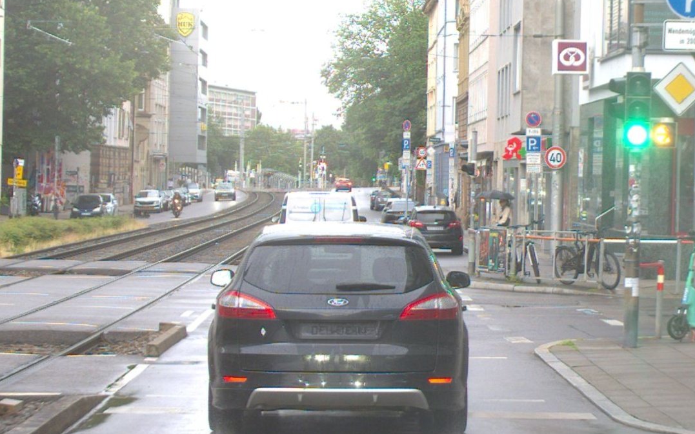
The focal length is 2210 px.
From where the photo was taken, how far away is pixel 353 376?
14195mm

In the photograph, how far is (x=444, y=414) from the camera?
46.9 ft

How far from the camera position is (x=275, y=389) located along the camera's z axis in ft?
46.4

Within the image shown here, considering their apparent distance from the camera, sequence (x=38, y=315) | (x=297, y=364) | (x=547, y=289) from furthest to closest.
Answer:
(x=547, y=289)
(x=38, y=315)
(x=297, y=364)

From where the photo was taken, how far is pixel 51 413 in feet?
53.7

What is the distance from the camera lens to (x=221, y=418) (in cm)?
1435

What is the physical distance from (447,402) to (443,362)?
0.84ft

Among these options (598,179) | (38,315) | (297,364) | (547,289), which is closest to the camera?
(297,364)

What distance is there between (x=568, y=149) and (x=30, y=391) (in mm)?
41392

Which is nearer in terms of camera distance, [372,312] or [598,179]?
[372,312]

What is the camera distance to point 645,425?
629 inches

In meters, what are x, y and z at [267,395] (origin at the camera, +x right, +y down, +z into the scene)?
(-0.51, 1.13, 14.10)

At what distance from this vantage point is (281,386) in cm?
1410

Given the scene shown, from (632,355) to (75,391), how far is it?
684cm

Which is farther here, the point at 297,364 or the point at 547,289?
the point at 547,289

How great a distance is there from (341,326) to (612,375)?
686 centimetres

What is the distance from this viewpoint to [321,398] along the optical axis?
14.1 meters

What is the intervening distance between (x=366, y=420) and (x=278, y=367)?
2.20 feet

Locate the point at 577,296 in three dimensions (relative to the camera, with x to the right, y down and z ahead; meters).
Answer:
(4.10, 1.40, 39.37)

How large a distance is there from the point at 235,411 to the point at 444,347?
1424mm

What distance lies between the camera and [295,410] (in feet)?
46.8

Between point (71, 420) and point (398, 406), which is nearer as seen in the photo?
point (398, 406)

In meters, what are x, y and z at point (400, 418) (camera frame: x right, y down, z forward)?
(0.36, 1.35, 14.89)
